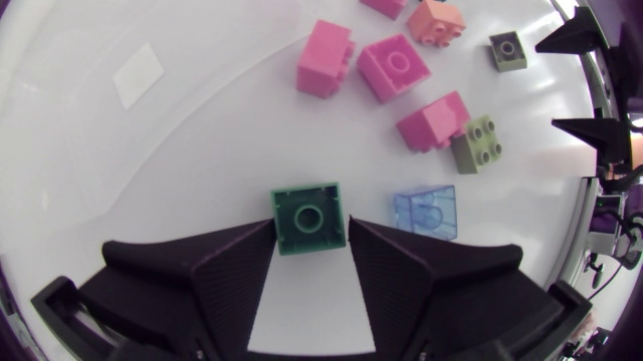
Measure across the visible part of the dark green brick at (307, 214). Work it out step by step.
True size ≈ 3.0 cm
Edge pixels: (304, 187), (312, 251)
Size in pixels = sqrt((312 - 304)^2 + (251 - 187)^2) = 64 px
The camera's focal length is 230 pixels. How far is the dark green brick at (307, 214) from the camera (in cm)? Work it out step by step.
Distance from the camera = focal length * true size / size in pixels = 230 * 3.0 / 64 = 10.8 cm
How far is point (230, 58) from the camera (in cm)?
12.6
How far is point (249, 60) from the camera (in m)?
0.127
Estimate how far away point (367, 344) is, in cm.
12.1
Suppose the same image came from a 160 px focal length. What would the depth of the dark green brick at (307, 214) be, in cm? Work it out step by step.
Distance from the camera = focal length * true size / size in pixels = 160 * 3.0 / 64 = 7.5 cm
